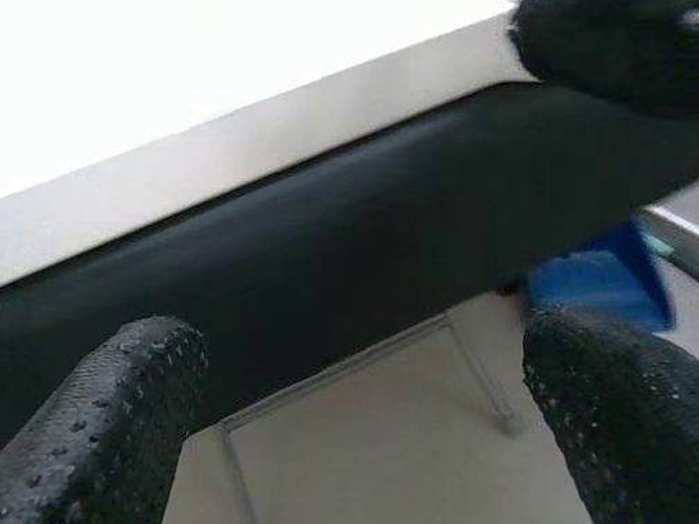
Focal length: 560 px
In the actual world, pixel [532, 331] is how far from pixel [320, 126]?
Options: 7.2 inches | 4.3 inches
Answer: 7.2 inches
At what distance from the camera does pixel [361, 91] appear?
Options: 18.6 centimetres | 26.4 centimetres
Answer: 26.4 centimetres
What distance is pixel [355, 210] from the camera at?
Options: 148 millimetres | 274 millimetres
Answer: 274 millimetres
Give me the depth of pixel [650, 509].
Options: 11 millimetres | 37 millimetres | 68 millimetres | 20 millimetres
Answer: 68 millimetres
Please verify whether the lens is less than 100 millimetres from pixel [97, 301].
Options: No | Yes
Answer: No
